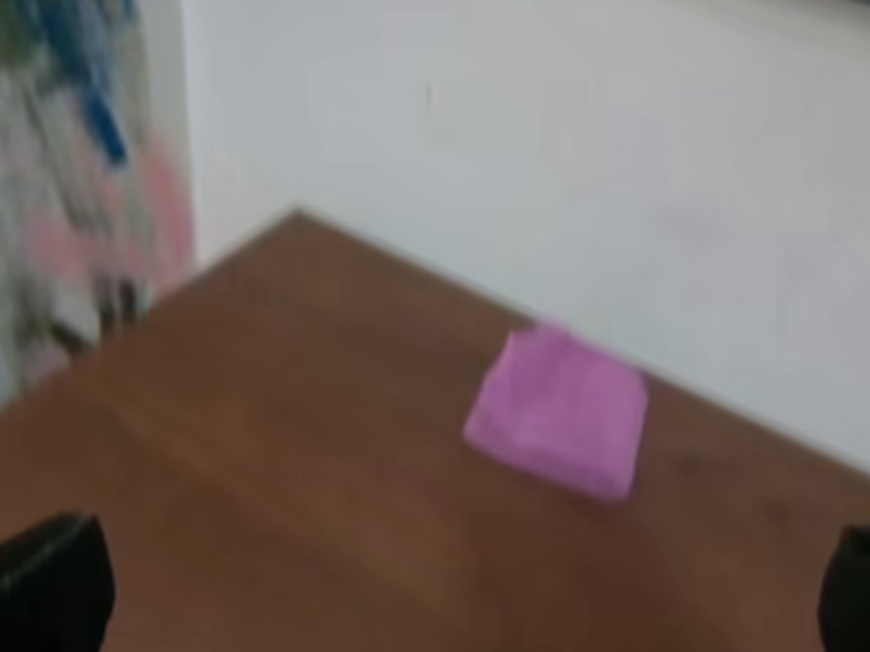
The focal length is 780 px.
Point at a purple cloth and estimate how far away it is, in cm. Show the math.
Position in the image: (559, 411)
Edge pixels: (487, 377), (639, 438)
Apparent size = √((639 − 487)² + (438 − 377)²) = 164 px
Real size ≈ 14.8 cm
Distance = focal length × real size / apparent size = 780 × 14.8 / 164 = 70.4 cm
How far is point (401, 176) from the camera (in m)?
0.904
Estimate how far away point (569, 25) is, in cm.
72.2
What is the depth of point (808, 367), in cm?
76.7
